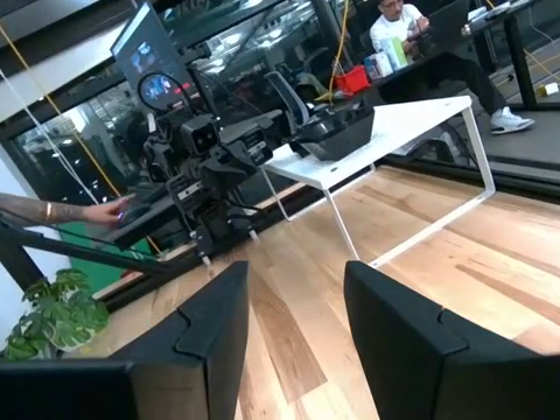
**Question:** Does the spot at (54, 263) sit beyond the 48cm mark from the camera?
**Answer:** yes

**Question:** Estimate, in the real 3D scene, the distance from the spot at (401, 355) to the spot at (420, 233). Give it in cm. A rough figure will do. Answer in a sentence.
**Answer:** Measured point to point, the spot at (401, 355) and the spot at (420, 233) are 46cm apart.

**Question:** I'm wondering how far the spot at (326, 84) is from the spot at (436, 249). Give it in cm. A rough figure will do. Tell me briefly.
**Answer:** Straight-line distance, the spot at (436, 249) to the spot at (326, 84): 307cm.

